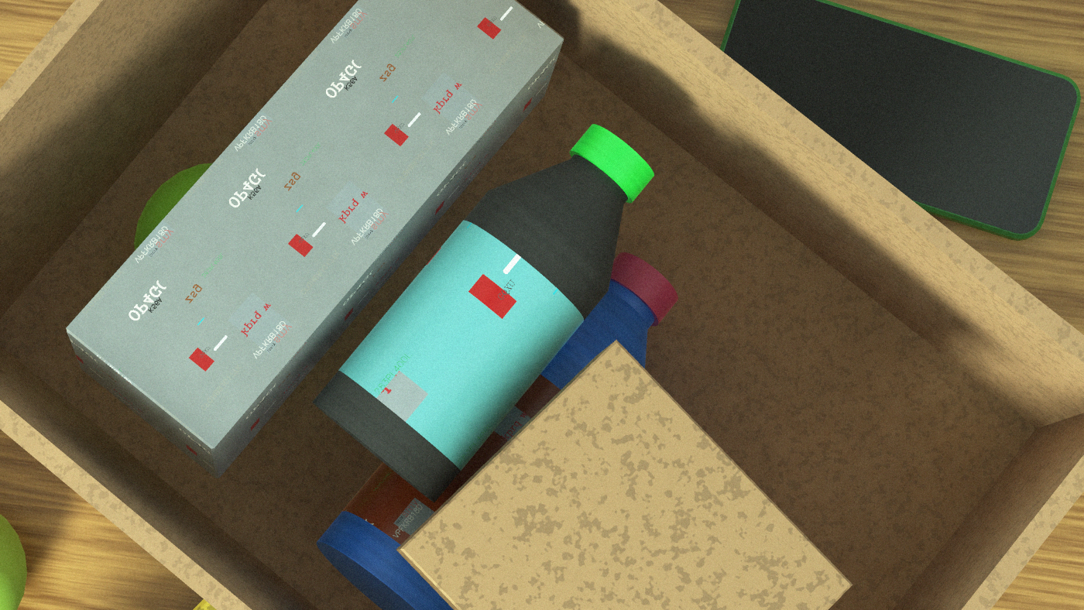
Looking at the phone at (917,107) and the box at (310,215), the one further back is the phone.
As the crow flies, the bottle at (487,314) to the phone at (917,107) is 0.245m.
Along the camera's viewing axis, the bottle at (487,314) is 0.822m out.
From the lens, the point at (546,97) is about 0.979m away.
